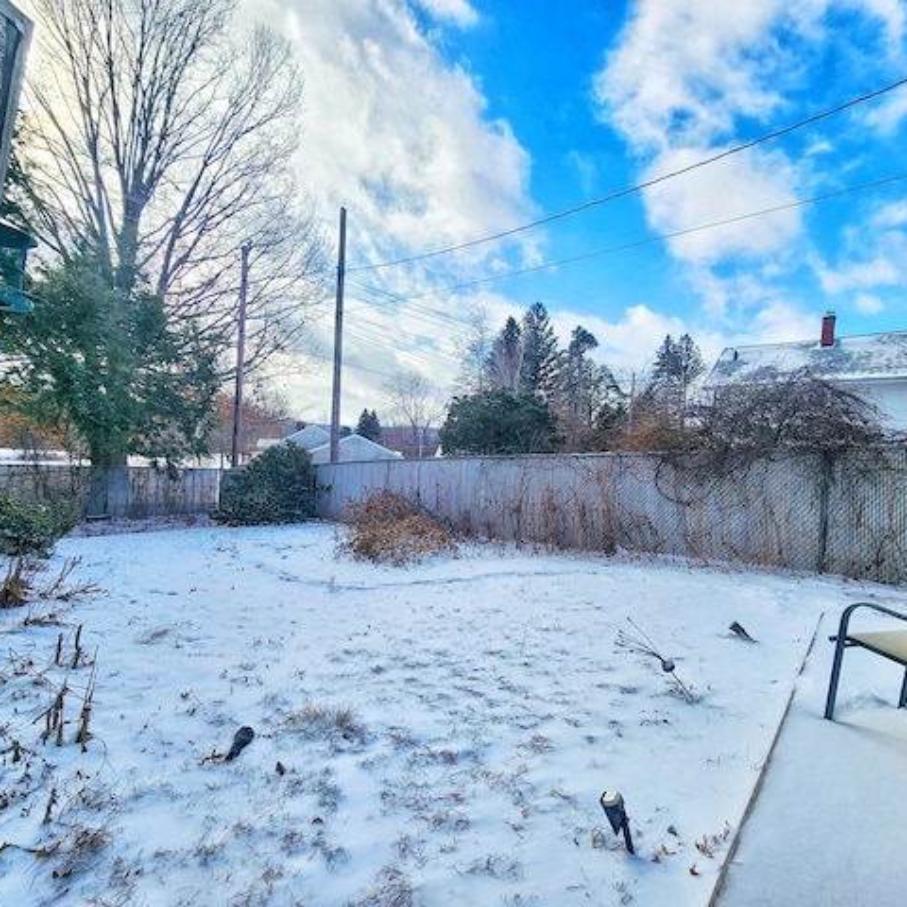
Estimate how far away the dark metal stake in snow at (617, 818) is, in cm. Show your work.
Edge pixels: (607, 791), (634, 854)
Real size ≈ 20.5 cm
Apparent size = √((634 - 607)² + (854 - 791)²) = 69 px
Focal length ≈ 510 px
Depth = focal length × real size / apparent size = 510 × 20.5 / 69 = 151.5 cm
